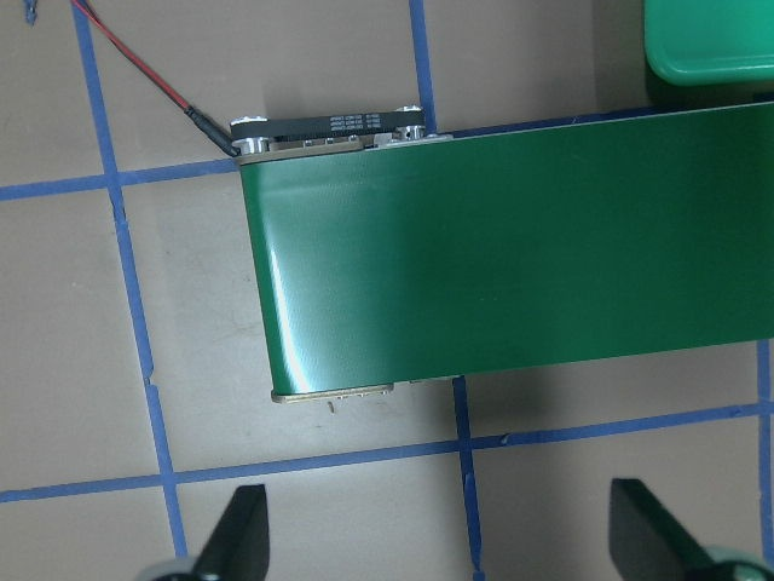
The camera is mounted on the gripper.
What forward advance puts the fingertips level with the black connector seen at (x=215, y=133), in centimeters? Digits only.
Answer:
26.5
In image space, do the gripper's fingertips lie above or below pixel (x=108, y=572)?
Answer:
above
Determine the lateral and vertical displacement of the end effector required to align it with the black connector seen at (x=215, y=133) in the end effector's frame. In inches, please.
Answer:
5.6 left, 5.7 up
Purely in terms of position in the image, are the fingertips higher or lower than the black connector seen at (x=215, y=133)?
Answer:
lower
